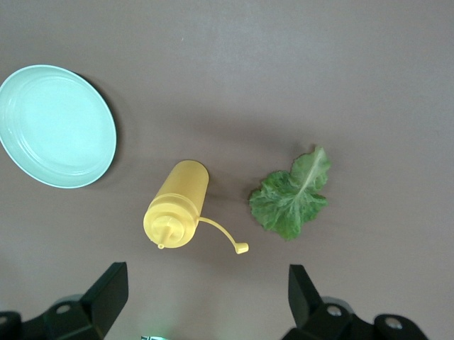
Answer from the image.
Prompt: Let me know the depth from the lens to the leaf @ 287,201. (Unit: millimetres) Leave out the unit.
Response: 458

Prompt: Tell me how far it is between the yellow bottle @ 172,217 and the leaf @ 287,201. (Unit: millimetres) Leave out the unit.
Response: 219

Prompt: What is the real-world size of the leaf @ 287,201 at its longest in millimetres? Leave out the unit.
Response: 157

